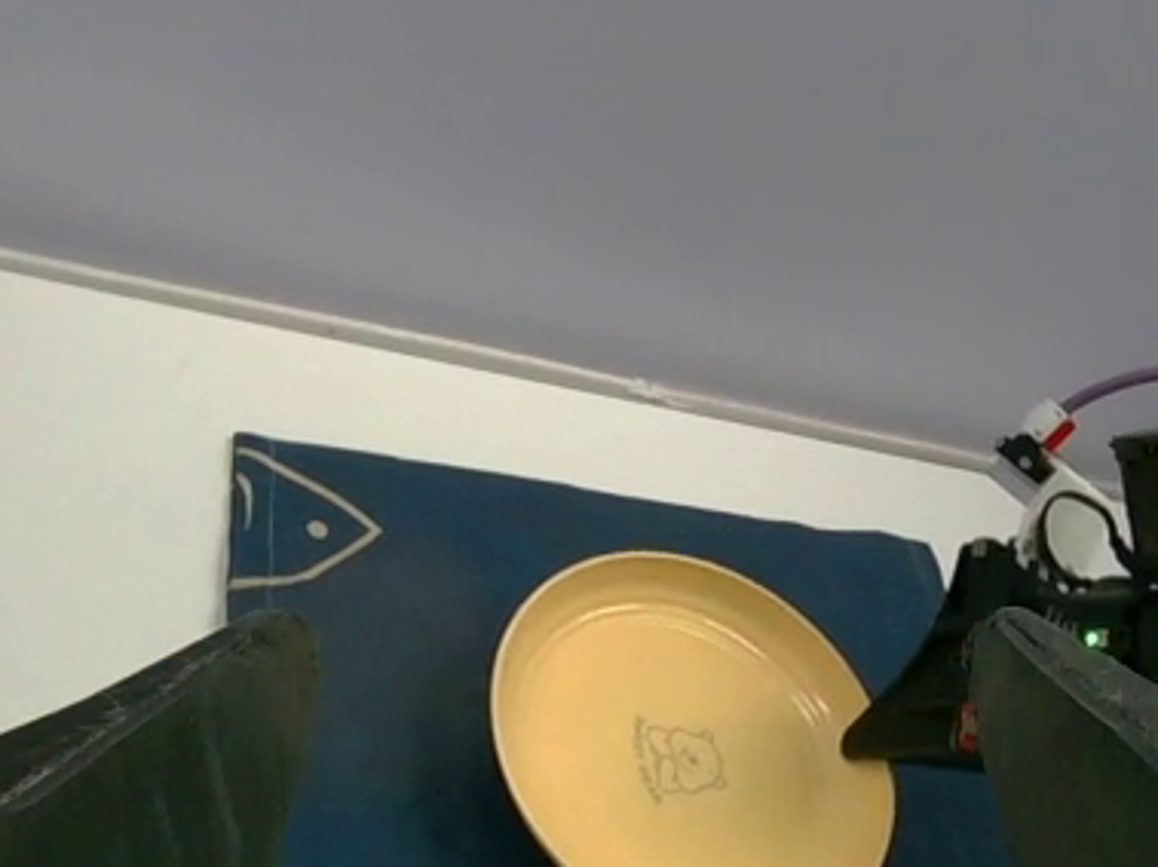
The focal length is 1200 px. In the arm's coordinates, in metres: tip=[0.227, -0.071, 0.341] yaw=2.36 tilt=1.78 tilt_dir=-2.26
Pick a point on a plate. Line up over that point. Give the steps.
Plate: pixel (669, 709)
Going straight down, the gripper lands: below the picture
Offset right in the picture ≈ 0.131 m
Offset up in the picture ≈ 0.292 m
Picture right, in the arm's axes = (cos(yaw), sin(yaw)) = (cos(2.36), sin(2.36)) = (-0.710, 0.704)
Picture up, in the arm's axes = (-sin(yaw), cos(yaw)) = (-0.704, -0.710)
Move = offset right · picture right + offset up · picture up = 0.131 · (-0.710, 0.704) + 0.292 · (-0.704, -0.710) = (-0.299, -0.115) m
Target = tip + move = (0.227, -0.071) + (-0.299, -0.115) = (-0.072, -0.186) m
Distance to move = √((-0.299)² + (-0.115)²) = 0.320 m
Lined up before the move (within 0.02 m)? 0.320 ≥ 0.02, so no
